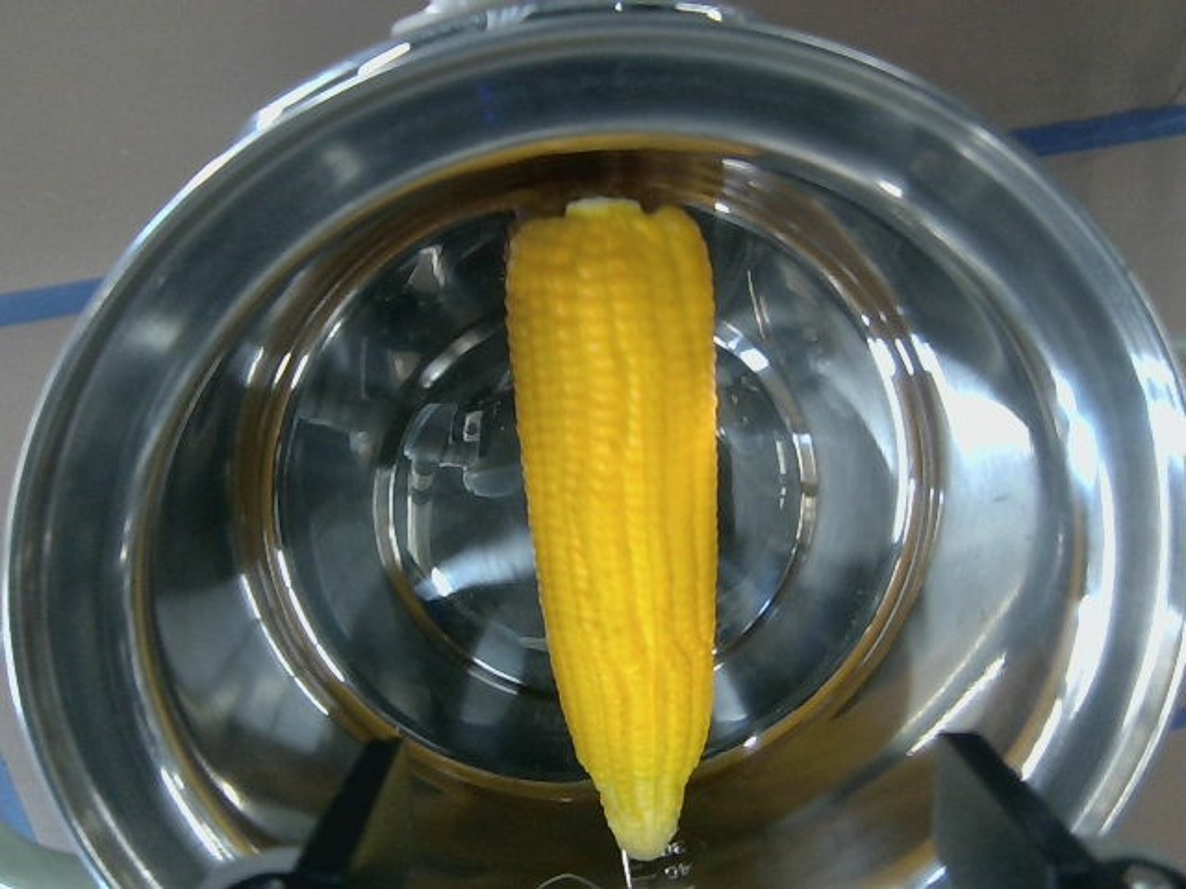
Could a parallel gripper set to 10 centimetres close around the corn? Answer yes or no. Yes.
